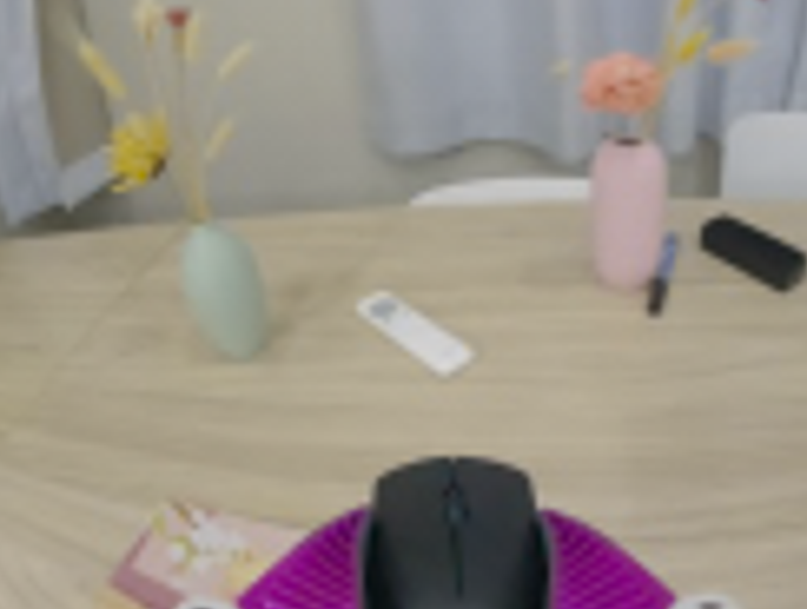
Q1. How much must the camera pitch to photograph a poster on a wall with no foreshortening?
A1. Approximately 33°

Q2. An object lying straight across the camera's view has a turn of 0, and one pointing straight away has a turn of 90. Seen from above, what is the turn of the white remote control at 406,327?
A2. Approximately 55°

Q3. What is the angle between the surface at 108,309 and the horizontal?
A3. Approximately 0°

